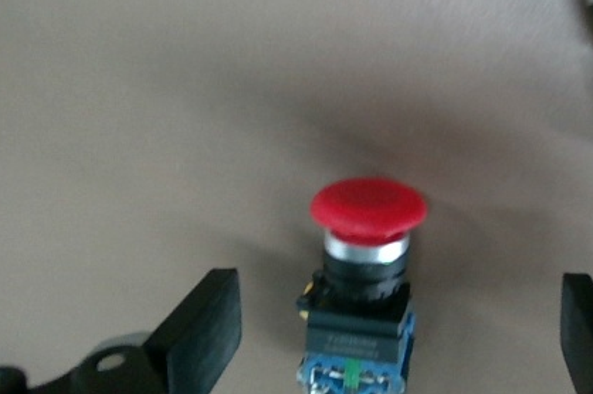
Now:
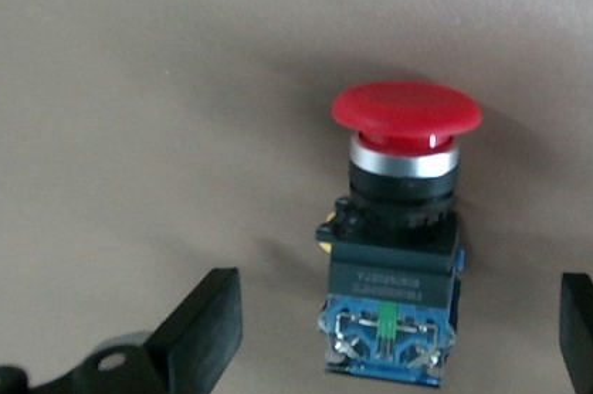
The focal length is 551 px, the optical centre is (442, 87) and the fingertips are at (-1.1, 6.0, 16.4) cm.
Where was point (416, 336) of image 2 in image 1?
[374, 386]
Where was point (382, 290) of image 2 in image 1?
[347, 349]
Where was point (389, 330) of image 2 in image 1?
[353, 381]
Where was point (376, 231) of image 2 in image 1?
[343, 302]
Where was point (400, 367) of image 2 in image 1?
out of view
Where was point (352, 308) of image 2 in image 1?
[324, 363]
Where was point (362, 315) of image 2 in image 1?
[332, 369]
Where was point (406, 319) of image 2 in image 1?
[366, 372]
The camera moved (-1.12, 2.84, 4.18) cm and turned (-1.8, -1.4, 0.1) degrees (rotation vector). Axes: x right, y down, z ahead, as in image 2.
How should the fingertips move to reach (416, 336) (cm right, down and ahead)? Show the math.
Same point in image 1: (374, 386)
Lens distortion: small
Corrected for the turn = (374, 386) rotated by (1.8, 1.4, -0.1) degrees = (389, 363)
Shift in x = 389 - 416 = -27 px
Pixels from centre = 389 - 442 = -53 px
Depth = (focal length × move right - pixels from centre × move ahead) / shift = (551 × (-1.12) - (-53) × 4.18) / (-27) = (-617.12 - (-221.54)) / (-27) = -395.58 / (-27) = 14.7 cm
Right of the camera = (x - centre x) × depth / focal length = (416 - 442) × 14.7 / 551 = -0.7 cm
Down from the camera = (y - centre y) × depth / focal length = (336 - 87) × 14.7 / 551 = 6.6 cm
Offset = (right, down, depth) - fingertips = (-0.7, 6.6, 14.7) - (-1.1, 6.0, 16.4) = (0.4, 0.6, -1.7) cm
Is that point where the fingertips would close? yes
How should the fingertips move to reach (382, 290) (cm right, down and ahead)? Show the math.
Same point in image 1: (347, 349)
Lens distortion: small
Corrected for the turn = (347, 349) rotated by (1.8, 1.4, -0.1) degrees = (362, 327)
Shift in y = 327 - 290 = 37 px
Pixels from centre = 327 - 87 = 240 px
Depth = (focal length × move down - pixels from centre × move ahead) / shift = (551 × 2.84 - 240 × 4.18) / 37 = (1564.84 - 1003.2) / 37 = 561.64 / 37 = 15.2 cm
Right of the camera = (x - centre x) × depth / focal length = (382 - 442) × 15.2 / 551 = -1.7 cm
Down from the camera = (y - centre y) × depth / focal length = (290 - 87) × 15.2 / 551 = 5.6 cm
Offset = (right, down, depth) - fingertips = (-1.7, 5.6, 15.2) - (-1.1, 6.0, 16.4) = (-0.6, -0.4, -1.2) cm
Is that point where the fingertips would close? yes
